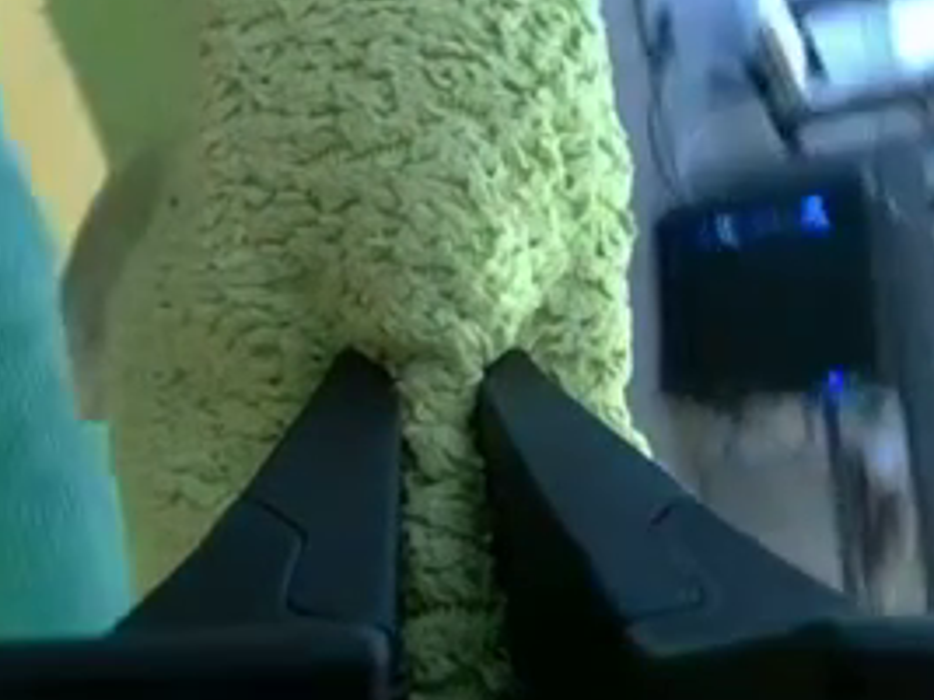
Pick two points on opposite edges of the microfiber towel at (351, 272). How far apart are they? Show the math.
Actual size: about 5.3 cm
Edges: (108, 305), (632, 234)
Apparent size = sqrt((632 - 108)^2 + (305 - 234)^2) = 529 px
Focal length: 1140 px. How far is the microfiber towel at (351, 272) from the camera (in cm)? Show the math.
Distance from the camera = focal length * actual size / apparent size = 1140 * 5.3 / 529 = 11.4 cm
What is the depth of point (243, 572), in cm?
6.5
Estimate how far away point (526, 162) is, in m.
0.105
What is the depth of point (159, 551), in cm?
11.0
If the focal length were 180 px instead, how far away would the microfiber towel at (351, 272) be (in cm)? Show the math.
Distance from the camera = focal length * actual size / apparent size = 180 * 5.3 / 529 = 1.8 cm
